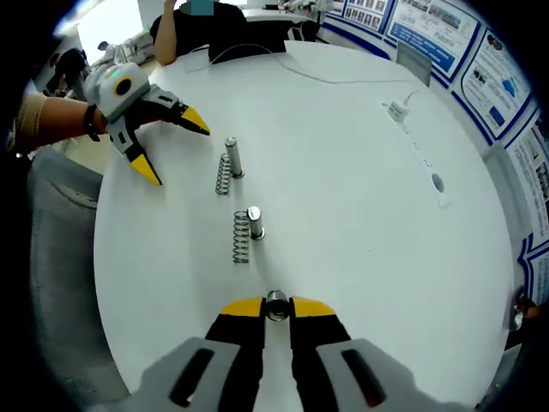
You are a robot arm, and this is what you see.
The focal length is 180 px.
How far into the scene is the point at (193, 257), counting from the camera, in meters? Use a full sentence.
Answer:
The point at (193, 257) is at a depth of 0.172 meters.
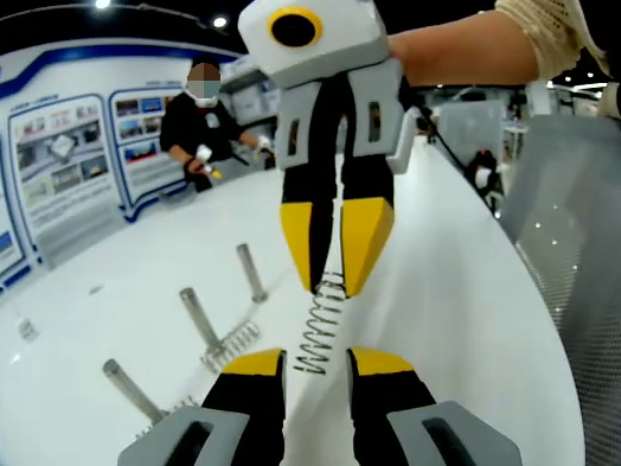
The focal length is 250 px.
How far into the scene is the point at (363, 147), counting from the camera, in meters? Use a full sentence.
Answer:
The point at (363, 147) is at a depth of 0.118 meters.
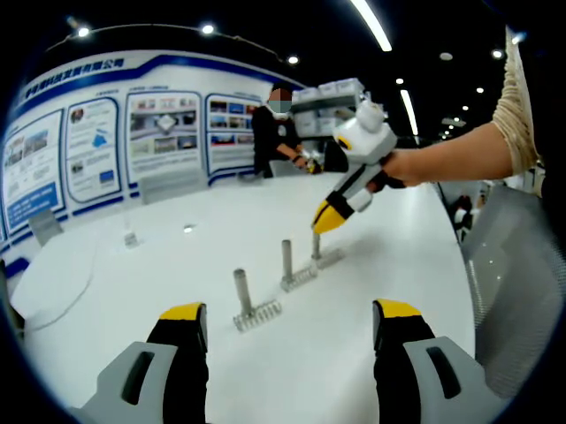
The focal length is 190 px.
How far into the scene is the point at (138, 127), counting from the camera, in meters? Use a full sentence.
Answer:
The point at (138, 127) is at a depth of 1.341 meters.
